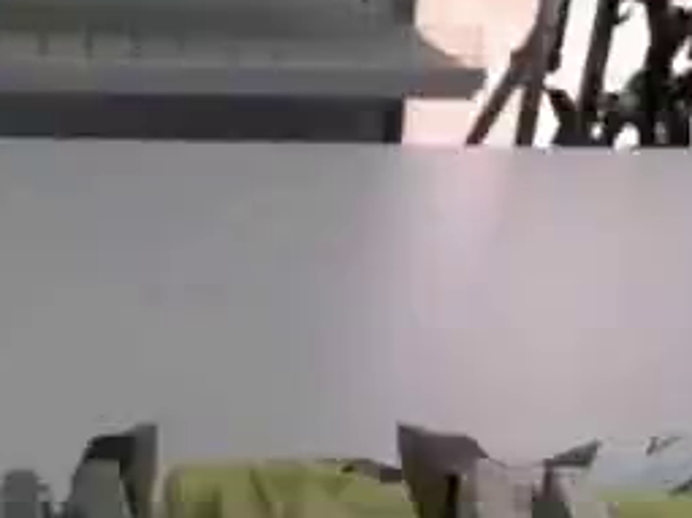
What's the distance from my viewpoint to the point at x=226, y=437, in meters?
0.301 m
Between the point at x=381, y=410 and the point at x=386, y=503, which is nearer the lens?
the point at x=386, y=503
Looking at this photo, would you say the point at x=112, y=231 is nearer to the camera than the point at x=31, y=155? Reply YES or NO.
YES
whether the point at x=576, y=17 is farther from the viewer than the point at x=221, y=511
Reply YES or NO.
YES
Please determine how far apart the point at x=31, y=155 and the point at x=381, y=410 are. (in meters)
0.310 m
